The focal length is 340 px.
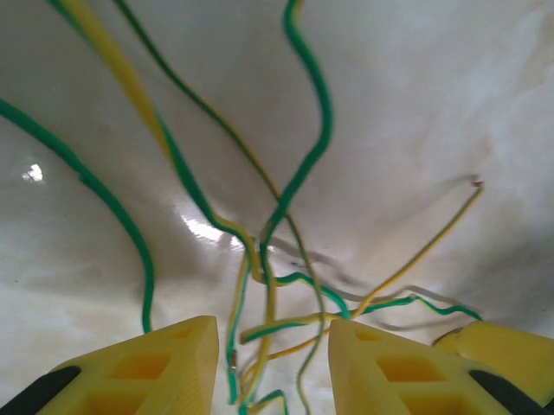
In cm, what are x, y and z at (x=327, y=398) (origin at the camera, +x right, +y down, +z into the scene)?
(2.8, 9.2, 16.5)

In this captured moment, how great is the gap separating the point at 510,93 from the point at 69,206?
0.132 m

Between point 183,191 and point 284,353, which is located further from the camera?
point 284,353

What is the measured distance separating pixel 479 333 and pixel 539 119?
0.292 ft

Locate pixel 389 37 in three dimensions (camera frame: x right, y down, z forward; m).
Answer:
(0.030, -0.044, 0.085)

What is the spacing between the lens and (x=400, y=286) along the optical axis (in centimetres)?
13.9

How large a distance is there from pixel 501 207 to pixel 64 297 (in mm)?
157

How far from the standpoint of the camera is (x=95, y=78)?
7.0cm

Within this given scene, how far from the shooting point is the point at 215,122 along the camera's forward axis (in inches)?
3.23

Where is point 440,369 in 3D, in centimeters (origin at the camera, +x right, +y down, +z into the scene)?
(3.2, 3.0, 6.4)

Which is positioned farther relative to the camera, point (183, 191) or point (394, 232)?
point (394, 232)

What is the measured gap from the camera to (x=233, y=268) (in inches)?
4.18

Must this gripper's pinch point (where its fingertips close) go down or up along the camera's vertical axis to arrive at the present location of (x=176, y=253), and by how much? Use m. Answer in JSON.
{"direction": "up", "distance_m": 0.022}

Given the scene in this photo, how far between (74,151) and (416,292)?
0.447 feet

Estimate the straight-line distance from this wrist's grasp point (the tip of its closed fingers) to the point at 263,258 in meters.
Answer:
0.024

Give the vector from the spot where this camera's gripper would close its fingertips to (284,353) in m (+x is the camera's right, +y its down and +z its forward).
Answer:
(0.004, 0.023, 0.042)

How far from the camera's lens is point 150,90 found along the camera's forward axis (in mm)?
74

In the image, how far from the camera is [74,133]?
0.073m

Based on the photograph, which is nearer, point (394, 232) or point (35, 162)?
point (35, 162)

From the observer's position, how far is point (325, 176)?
10.0cm

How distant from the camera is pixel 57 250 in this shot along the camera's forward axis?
0.279ft

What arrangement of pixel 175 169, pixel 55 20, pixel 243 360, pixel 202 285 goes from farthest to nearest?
pixel 243 360
pixel 202 285
pixel 175 169
pixel 55 20

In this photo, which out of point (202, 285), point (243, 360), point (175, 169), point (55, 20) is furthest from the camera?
point (243, 360)

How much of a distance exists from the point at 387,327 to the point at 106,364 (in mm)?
122

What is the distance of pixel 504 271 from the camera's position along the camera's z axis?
0.160 metres

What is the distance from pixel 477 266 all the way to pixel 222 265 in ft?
0.382

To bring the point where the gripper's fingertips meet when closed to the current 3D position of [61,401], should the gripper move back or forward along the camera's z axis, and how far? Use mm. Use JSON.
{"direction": "back", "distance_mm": 39}
